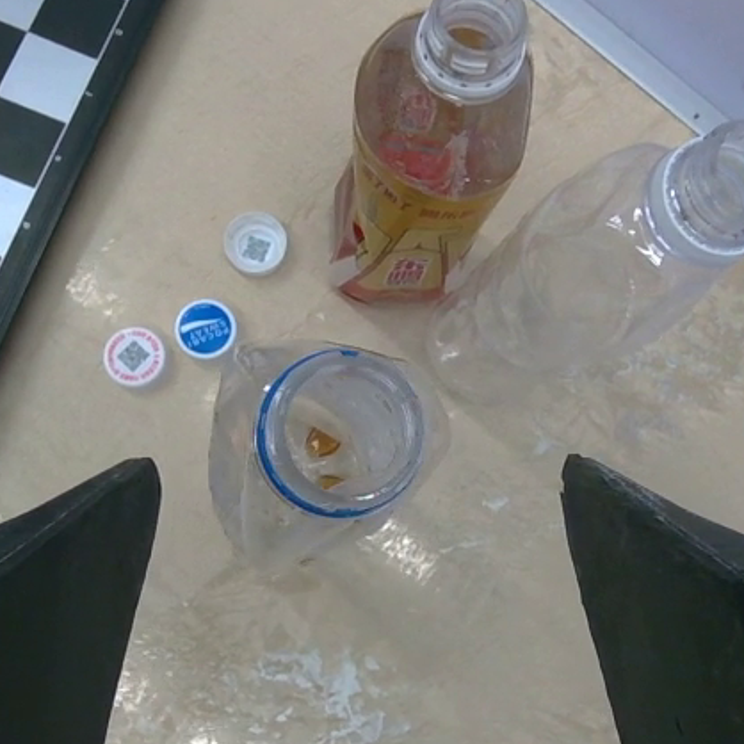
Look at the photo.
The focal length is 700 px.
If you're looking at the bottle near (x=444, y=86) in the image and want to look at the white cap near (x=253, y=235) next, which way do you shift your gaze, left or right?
left
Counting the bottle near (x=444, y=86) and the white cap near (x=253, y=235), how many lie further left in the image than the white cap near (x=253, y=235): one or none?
none
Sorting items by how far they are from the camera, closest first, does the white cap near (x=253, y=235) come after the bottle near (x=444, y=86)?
yes
